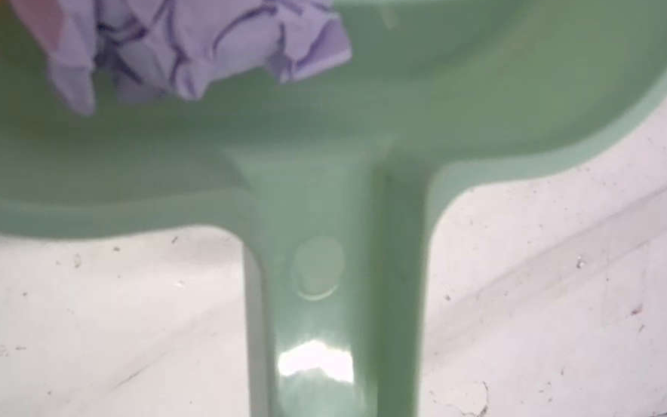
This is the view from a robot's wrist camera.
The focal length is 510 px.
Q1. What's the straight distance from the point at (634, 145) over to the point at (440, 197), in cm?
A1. 13.2 centimeters.

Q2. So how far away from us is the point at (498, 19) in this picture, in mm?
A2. 109 millimeters.

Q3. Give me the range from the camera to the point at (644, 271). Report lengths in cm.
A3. 21.1 centimeters.

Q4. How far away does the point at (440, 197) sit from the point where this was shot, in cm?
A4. 7.9 centimeters.

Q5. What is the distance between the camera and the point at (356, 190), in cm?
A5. 8.3 centimeters.

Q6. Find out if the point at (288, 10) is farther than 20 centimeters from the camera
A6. No.

